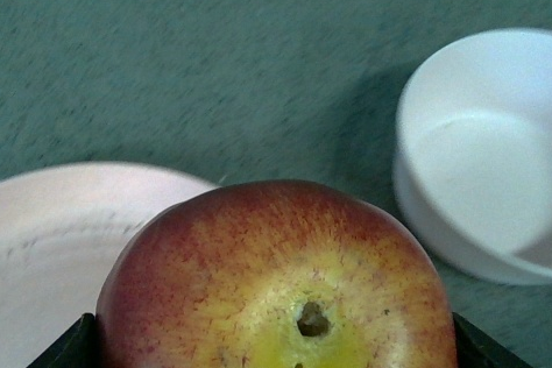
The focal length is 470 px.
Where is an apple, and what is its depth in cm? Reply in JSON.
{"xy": [277, 367], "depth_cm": 7.5}
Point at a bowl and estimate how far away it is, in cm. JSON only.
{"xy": [495, 160], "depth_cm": 23.2}
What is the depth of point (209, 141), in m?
0.25
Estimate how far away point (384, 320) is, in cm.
7.8
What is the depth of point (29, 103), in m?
0.26
